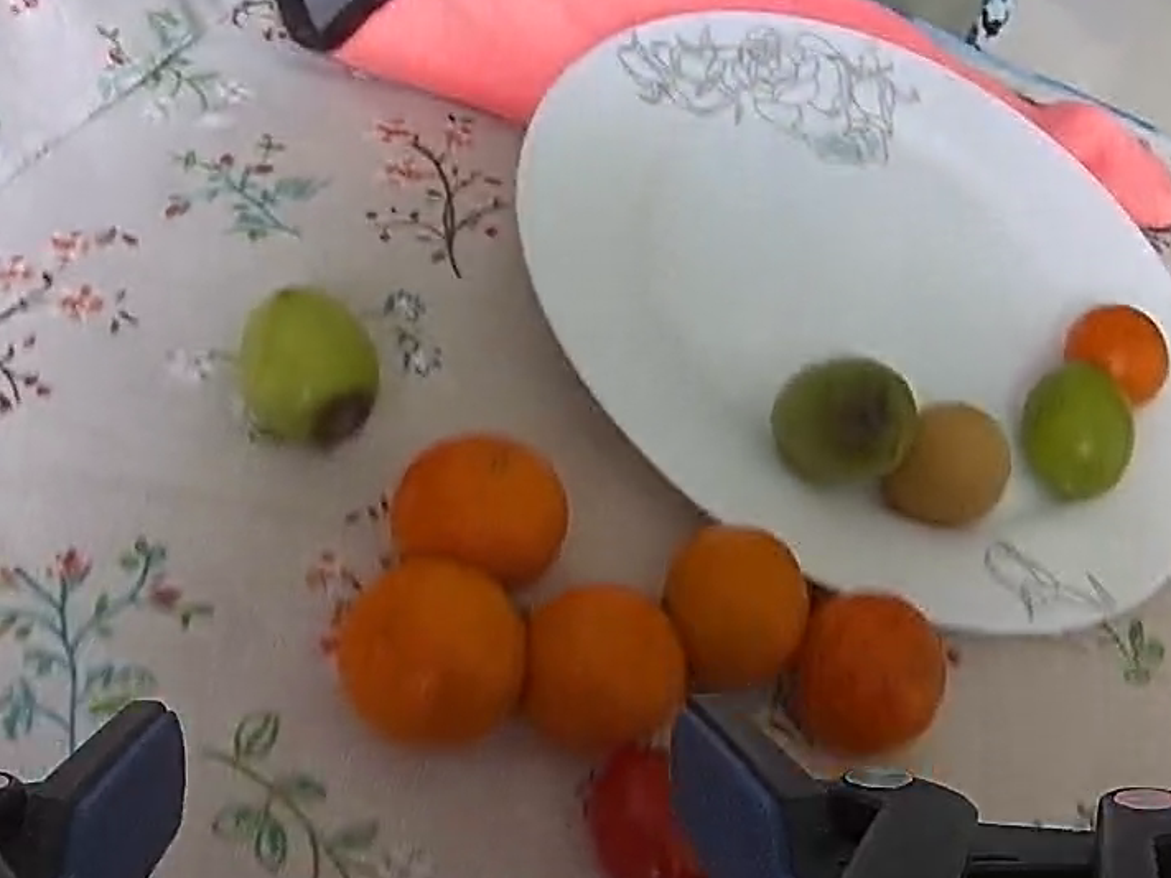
To reach the white plate at 746,200, which way would the green fruit at 308,356 need to slide across the image, right or left? right
Please state how far the orange fruit at 481,498 has to travel left/right, up/down and forward/back, in directions relative to the camera, to get to the white plate at 746,200. (in centimeters) right: 7.5, up: 7.5 and forward: 9.2
Fingers open to 6cm. Is the green fruit at 308,356 narrow enough for them? True or false? true
